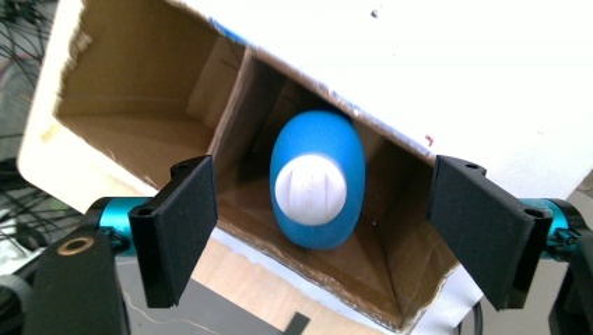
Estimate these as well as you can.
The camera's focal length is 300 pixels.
Query: how far apart the box at (175, 95) and the white cap at (309, 184)
[A] 8.9 in
[B] 5.4 in
[C] 24.2 in
[D] 14.7 in
Result: A
Query: how far apart the blue rubber bulb at (297, 172) and the cardboard divider at (369, 271)
[A] 3.5 in
[B] 5.0 in
[C] 7.0 in
Result: B
Query: Can I get the width of the white cap at (309, 184)? [inches]
Result: 1.3 in
Query: Is the blue rubber bulb at (297, 172) nearer the camera than the cardboard divider at (369, 271), or is it the reverse?
[A] the blue rubber bulb
[B] the cardboard divider
Result: A
Query: What depth would a depth sensor at the camera report for the white cap at (309, 184)?
[A] 5.2 in
[B] 10.9 in
Result: A
